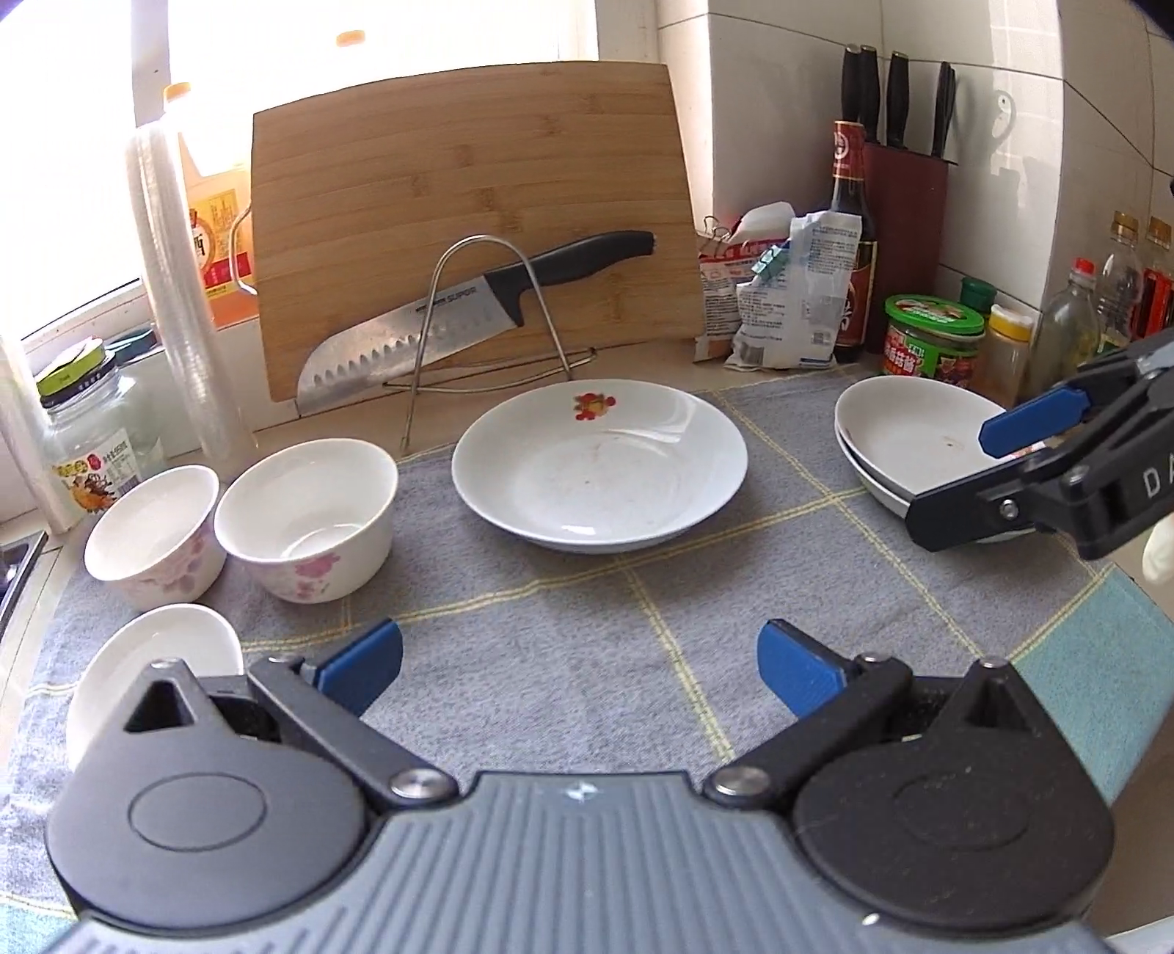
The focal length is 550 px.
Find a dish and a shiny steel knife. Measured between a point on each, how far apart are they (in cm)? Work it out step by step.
Dish: at (572, 465), depth ≈ 36.6 cm
Shiny steel knife: at (373, 352), depth ≈ 37.7 cm
Gap in the image plane ≈ 17.2 cm
Depth gap = 37.7 − 36.6 = 1.1 cm
Distance = √(gap in the image plane² + depth gap²) = √(17.2² + 1.1²) = 17.2 cm
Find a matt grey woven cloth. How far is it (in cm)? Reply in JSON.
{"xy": [540, 660], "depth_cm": 25.0}
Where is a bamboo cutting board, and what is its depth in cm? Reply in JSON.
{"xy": [373, 177], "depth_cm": 34.7}
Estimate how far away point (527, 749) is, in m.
0.213
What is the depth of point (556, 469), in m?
0.365
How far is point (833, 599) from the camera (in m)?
0.266
